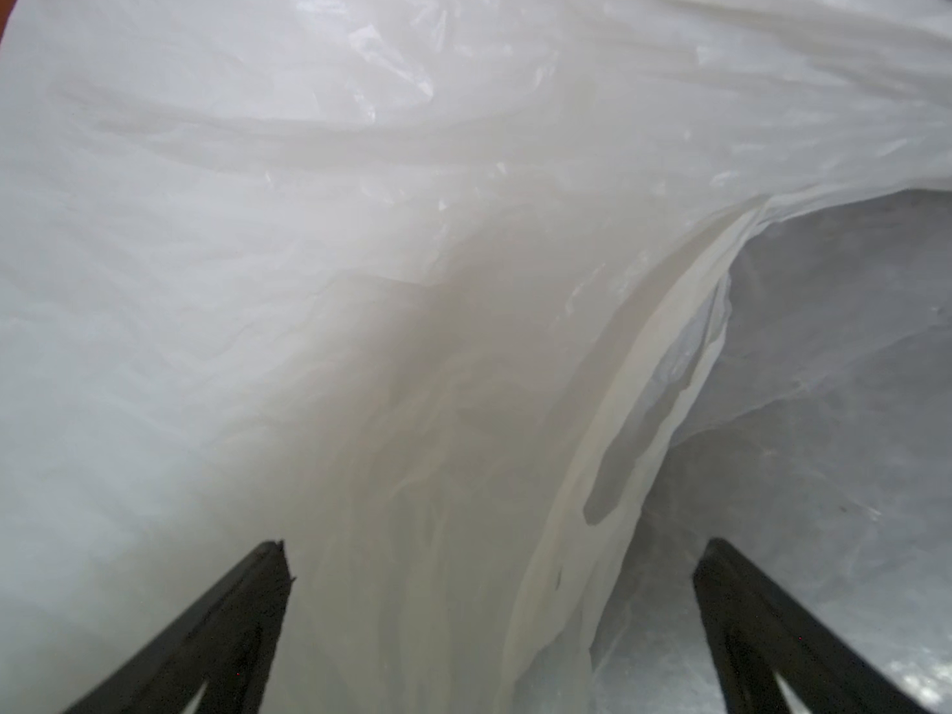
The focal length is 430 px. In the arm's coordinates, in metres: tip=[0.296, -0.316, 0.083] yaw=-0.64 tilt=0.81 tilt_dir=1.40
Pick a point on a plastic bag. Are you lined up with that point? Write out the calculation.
Plastic bag: at (356, 204)
Spot straight below the gripper: (570, 517)
Offset right in the image ≈ -0.081 m
Offset up in the image ≈ 0.117 m
Image right, in the arm's axes = (cos(yaw), sin(yaw)) = (cos(-0.64), sin(-0.64)) = (0.802, -0.597)
Image up, in the arm's axes = (-sin(yaw), cos(yaw)) = (0.597, 0.802)
Move = offset right × image right + offset up × image up = -0.081 × (0.802, -0.597) + 0.117 × (0.597, 0.802) = (0.005, 0.142) m
New position = tip + move = (0.296, -0.316) + (0.005, 0.142) = (0.301, -0.174) m
Length of the move = √(0.005² + 0.142²) = 0.142 m
Lined up (within 0.02 m)? 0.142 ≥ 0.02, so no
